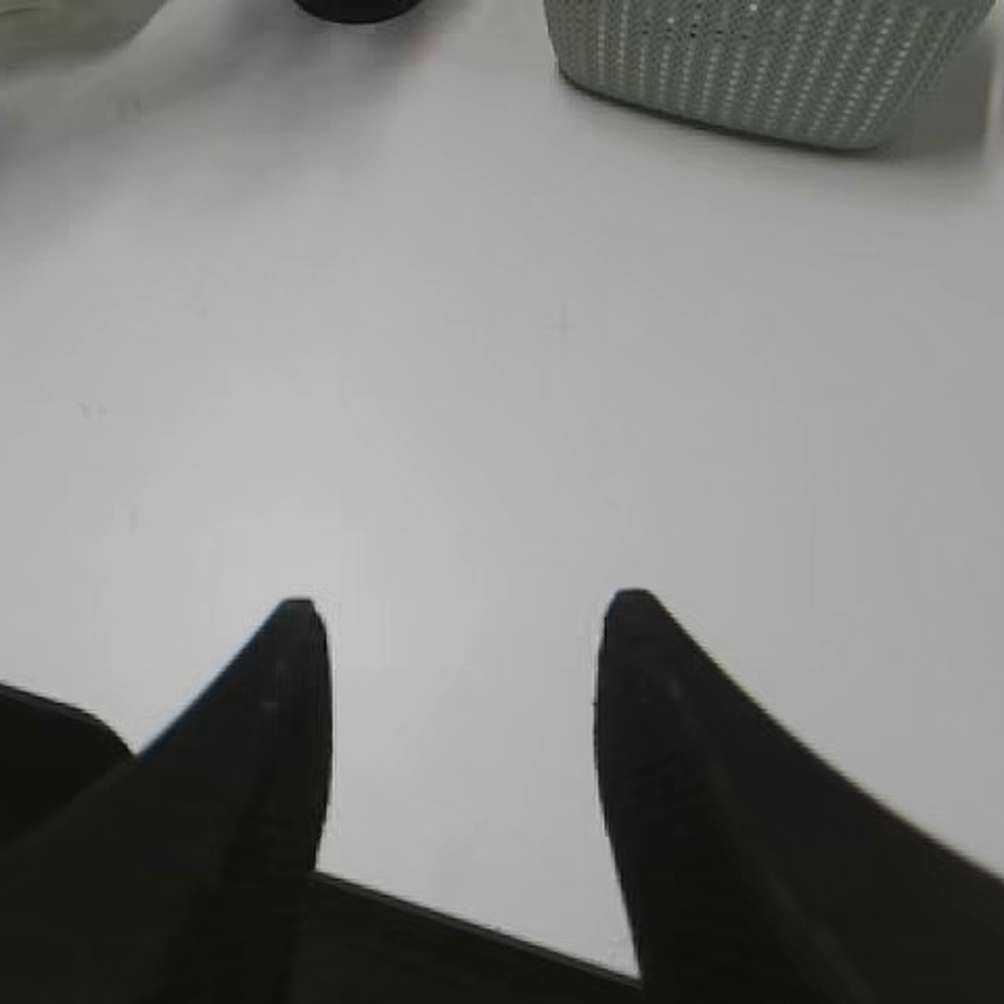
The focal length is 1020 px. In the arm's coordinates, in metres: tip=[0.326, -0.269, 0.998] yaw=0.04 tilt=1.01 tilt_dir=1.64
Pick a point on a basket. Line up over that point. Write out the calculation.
Basket: pixel (768, 51)
Going straight down, the gripper lands at: (493, 952)
Offset right in the picture ~ 0.124 m
Offset up in the picture ~ 0.325 m
Picture right, in the arm's axes = (cos(yaw), sin(yaw)) = (cos(0.04), sin(0.04)) = (0.999, 0.040)
Picture up, in the arm's axes = (-sin(yaw), cos(yaw)) = (-0.040, 0.999)
Move = offset right * picture right + offset up * picture up = 0.124 * (0.999, 0.040) + 0.325 * (-0.040, 0.999) = (0.111, 0.330) m
Target = tip + move = (0.326, -0.269) + (0.111, 0.330) = (0.437, 0.061) m
Distance to move = sqrt(0.111**2 + 0.330**2) = 0.348 m
Lined up already (within 0.02 m)? 0.348 >= 0.02, so no
